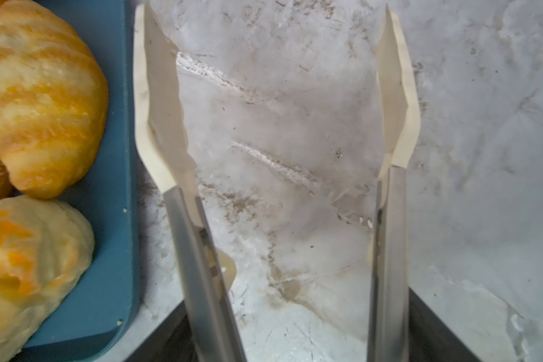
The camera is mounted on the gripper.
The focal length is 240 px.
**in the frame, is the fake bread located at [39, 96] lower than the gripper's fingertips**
No.

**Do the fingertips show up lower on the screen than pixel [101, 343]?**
No.

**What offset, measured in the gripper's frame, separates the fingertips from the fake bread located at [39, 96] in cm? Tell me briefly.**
15.6 cm left, 5.5 cm up and 8.3 cm forward in the gripper frame.

